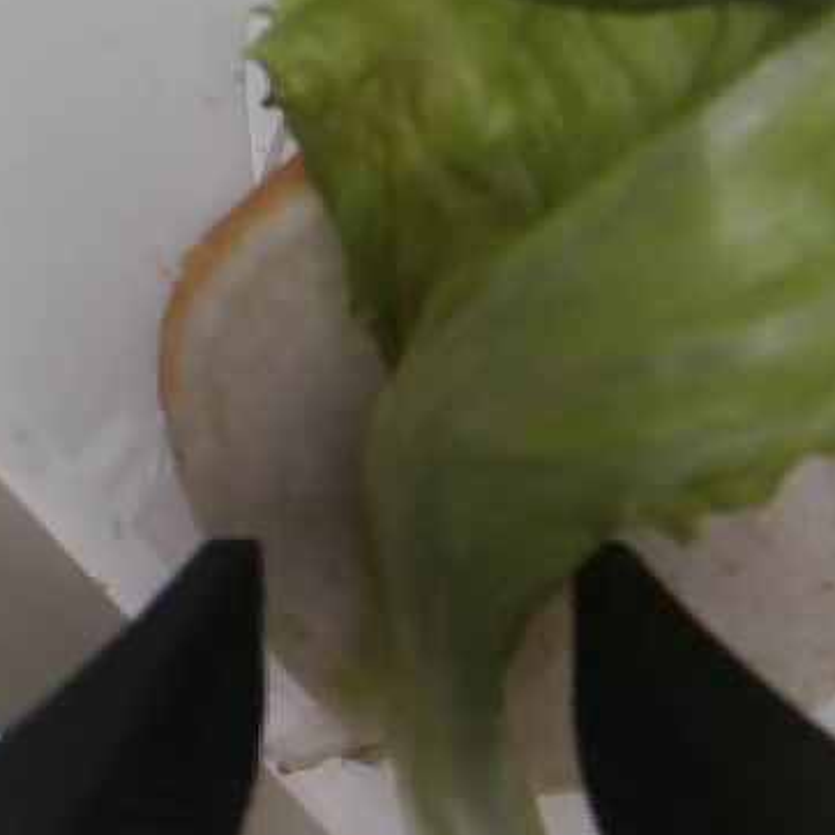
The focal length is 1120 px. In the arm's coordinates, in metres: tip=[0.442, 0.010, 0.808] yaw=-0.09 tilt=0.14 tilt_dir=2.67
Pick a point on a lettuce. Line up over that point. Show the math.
Lettuce: at (612, 169)
Spot straight below the gripper: (419, 632)
Gap right in the picture ≈ 0.017 m
Gap up in the picture ≈ 0.051 m
Picture right, in the arm's axes = (cos(yaw), sin(yaw)) = (cos(-0.09), sin(-0.09)) = (0.996, -0.090)
Picture up, in the arm's axes = (-sin(yaw), cos(yaw)) = (0.090, 0.996)
Move = gap right · picture right + gap up · picture up = 0.017 · (0.996, -0.090) + 0.051 · (0.090, 0.996) = (0.022, 0.049) m
Target = tip + move = (0.442, 0.010) + (0.022, 0.049) = (0.464, 0.059) m
Distance to move = √(0.022² + 0.049²) = 0.054 m
Lined up before moving (within 0.02 m)? 0.054 ≥ 0.02, so no
